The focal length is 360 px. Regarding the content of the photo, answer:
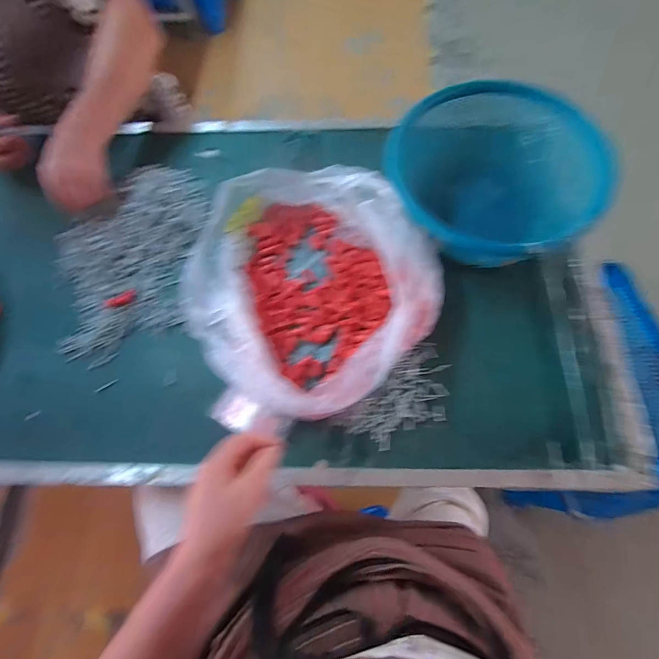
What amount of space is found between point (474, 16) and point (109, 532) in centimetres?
259.8

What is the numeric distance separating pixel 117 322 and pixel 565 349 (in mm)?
634

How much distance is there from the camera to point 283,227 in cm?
57.0

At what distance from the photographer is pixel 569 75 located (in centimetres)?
158.9

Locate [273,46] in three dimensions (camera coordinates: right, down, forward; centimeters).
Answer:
(-29.3, -148.8, 192.0)

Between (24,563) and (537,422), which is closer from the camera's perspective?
(537,422)

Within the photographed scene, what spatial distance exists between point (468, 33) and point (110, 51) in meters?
1.835

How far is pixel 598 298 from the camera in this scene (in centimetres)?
52.5

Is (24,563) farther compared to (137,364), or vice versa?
(24,563)

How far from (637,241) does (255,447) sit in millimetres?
1798

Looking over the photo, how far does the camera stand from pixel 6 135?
0.562 meters

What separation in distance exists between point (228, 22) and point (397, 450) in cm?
244.1

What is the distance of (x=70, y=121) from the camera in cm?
54.2

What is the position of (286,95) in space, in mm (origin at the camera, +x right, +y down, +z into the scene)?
(-210, -1154, 1797)

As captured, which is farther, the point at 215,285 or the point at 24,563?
the point at 24,563

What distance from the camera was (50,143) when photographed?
53.5 centimetres

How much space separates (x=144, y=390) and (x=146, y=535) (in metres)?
0.188

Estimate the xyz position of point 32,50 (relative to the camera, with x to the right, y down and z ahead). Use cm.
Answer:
(-49.5, -46.4, 60.7)

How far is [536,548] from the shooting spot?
3.448ft

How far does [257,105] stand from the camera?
173.7cm

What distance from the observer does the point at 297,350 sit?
51.0 centimetres

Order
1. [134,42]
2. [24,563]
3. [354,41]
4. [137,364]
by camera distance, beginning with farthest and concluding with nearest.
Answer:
[354,41] → [24,563] → [134,42] → [137,364]

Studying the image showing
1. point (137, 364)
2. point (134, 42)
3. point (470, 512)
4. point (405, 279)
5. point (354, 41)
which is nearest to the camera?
point (405, 279)
